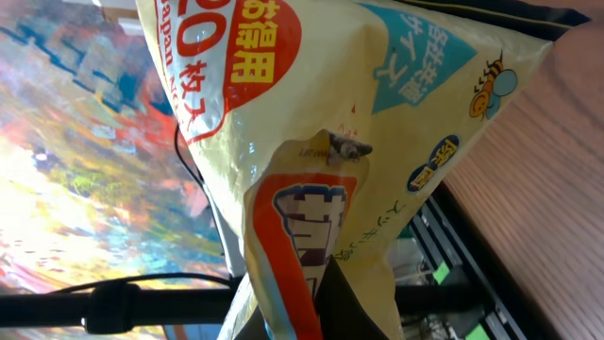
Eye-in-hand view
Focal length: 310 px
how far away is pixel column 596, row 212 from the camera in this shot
Around 193mm.
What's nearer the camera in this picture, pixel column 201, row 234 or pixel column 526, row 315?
Pixel column 526, row 315.
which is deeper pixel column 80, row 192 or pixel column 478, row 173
Pixel column 80, row 192.
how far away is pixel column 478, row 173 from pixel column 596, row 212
Around 101mm.
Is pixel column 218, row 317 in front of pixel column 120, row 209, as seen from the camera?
Yes.
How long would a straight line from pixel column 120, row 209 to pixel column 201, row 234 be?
Around 355mm.
